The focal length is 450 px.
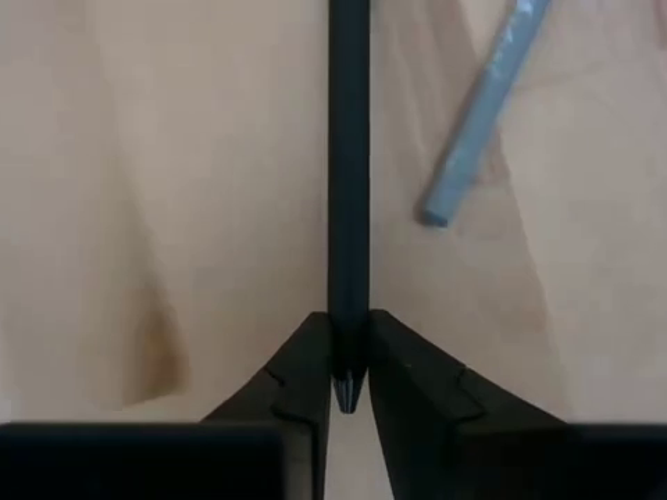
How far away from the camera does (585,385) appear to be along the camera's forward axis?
12.3 centimetres

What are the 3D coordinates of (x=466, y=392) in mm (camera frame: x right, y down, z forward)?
(19, 21, 67)

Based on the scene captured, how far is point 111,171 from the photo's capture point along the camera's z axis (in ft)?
0.392

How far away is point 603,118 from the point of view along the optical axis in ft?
0.402

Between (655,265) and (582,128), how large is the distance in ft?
0.134

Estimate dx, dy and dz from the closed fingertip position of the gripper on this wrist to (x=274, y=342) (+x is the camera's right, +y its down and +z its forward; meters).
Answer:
(-0.019, 0.006, 0.012)

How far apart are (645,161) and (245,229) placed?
4.22 inches

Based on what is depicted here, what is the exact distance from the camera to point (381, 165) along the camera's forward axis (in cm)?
12.1

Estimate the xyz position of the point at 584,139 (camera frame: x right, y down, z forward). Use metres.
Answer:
(0.066, -0.029, 0.123)

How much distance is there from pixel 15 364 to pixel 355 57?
0.407 ft

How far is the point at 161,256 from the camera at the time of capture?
0.394 feet

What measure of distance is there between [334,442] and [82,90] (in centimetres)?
11.9

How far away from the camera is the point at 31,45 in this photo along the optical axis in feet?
0.388

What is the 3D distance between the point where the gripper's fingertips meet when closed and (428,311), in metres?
0.026

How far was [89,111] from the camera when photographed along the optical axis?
0.119 m

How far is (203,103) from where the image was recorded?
4.72 inches

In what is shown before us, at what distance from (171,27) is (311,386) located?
4.14 inches

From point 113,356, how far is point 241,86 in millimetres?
82

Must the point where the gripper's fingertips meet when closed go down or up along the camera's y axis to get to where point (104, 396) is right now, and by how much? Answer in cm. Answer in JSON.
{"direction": "down", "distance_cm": 2.2}

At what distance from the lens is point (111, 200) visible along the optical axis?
0.120 meters

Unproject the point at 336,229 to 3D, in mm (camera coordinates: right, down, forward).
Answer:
(1, -5, 109)

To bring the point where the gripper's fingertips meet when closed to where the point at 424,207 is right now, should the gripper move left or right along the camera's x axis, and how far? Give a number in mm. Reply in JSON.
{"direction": "right", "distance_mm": 21}
